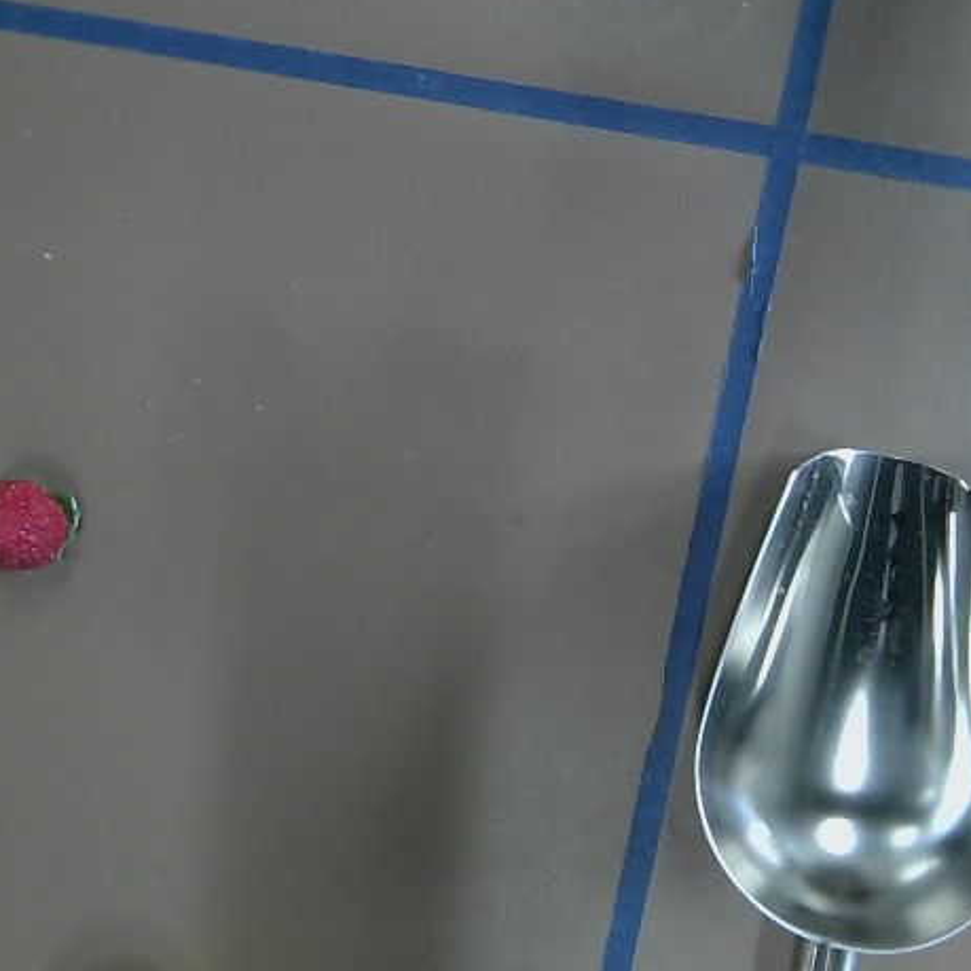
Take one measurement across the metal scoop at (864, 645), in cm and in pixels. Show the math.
Actual size ≈ 14.9 cm
Opposite edges: (864, 451), (864, 950)
Apparent size = 950 − 451 = 499 px
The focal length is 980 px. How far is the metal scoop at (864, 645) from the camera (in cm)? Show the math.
Distance from the camera = focal length × actual size / apparent size = 980 × 14.9 / 499 = 29.3 cm
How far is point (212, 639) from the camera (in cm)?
33.9
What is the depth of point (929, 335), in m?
0.316
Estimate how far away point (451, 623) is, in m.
0.332
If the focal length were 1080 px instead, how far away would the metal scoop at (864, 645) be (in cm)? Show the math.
Distance from the camera = focal length × actual size / apparent size = 1080 × 14.9 / 499 = 32.2 cm
